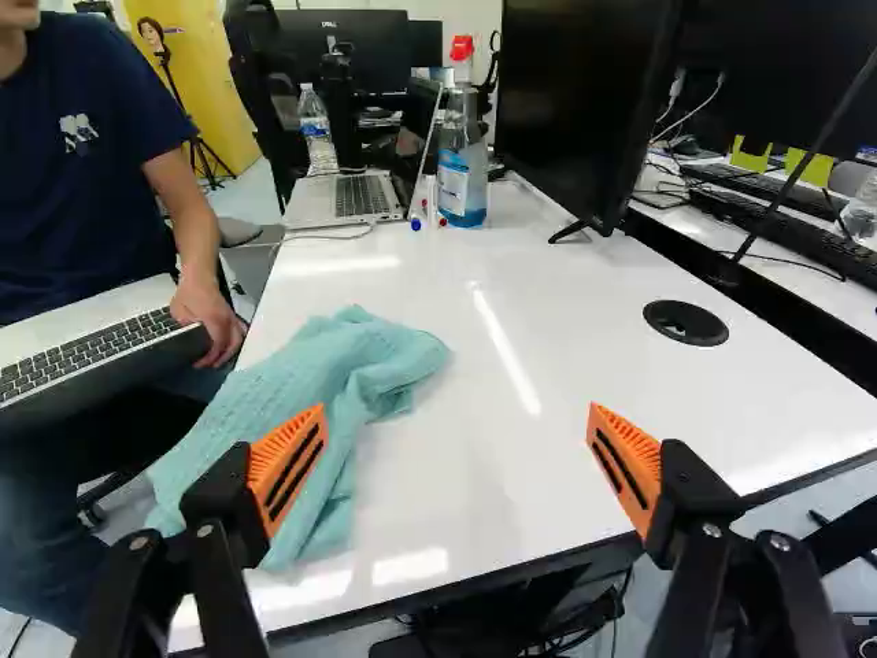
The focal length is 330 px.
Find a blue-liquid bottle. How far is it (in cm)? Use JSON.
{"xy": [461, 140], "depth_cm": 51.9}
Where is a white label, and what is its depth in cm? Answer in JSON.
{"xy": [452, 178], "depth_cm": 56.0}
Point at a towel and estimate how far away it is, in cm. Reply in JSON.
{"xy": [354, 362], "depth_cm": 27.4}
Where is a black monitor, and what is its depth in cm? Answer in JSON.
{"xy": [585, 67], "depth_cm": 45.7}
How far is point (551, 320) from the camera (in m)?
0.384
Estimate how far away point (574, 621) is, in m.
0.717
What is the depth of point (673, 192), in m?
0.701
